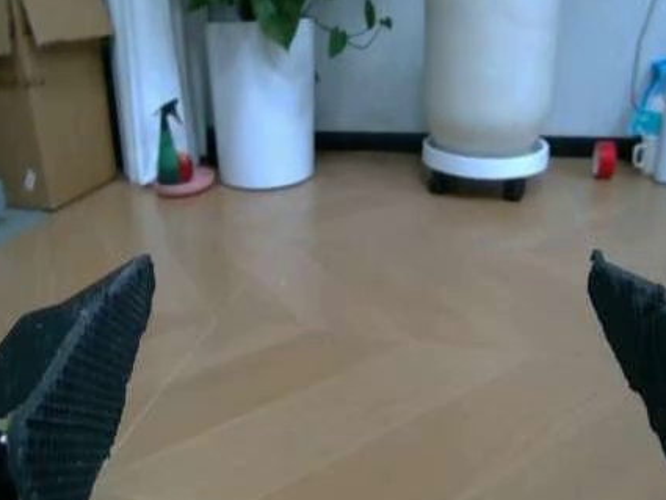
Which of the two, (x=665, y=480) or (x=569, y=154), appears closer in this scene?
(x=665, y=480)

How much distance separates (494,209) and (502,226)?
0.394 feet

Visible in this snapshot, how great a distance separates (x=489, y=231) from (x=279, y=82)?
0.76 metres

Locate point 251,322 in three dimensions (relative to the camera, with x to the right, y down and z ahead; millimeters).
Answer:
(-166, 111, 1021)

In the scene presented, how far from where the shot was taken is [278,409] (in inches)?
31.18

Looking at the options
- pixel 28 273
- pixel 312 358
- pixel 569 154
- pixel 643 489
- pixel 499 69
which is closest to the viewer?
pixel 643 489

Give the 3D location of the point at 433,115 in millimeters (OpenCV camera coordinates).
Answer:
(316, -318, 1613)

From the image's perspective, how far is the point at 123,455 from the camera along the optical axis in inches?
28.13

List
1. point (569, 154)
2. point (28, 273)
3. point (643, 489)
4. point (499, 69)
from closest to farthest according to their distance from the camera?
point (643, 489) < point (28, 273) < point (499, 69) < point (569, 154)

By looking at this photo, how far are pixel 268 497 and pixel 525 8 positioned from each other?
4.013 ft

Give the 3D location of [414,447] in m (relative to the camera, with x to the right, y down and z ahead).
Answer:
(0.116, 0.212, 0.721)

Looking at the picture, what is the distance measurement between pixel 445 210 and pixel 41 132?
4.160ft

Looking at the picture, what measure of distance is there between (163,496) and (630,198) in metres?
1.49

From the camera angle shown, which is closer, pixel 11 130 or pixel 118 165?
pixel 11 130

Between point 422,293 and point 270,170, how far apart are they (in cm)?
80.2

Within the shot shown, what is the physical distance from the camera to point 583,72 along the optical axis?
1878 millimetres

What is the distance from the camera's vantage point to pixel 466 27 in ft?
4.77

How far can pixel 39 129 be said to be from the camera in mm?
1543

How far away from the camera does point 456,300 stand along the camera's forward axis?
107.2 cm

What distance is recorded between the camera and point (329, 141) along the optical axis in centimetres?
219.6

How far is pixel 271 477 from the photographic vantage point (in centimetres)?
67.8

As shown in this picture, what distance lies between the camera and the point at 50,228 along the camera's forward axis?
1500 mm
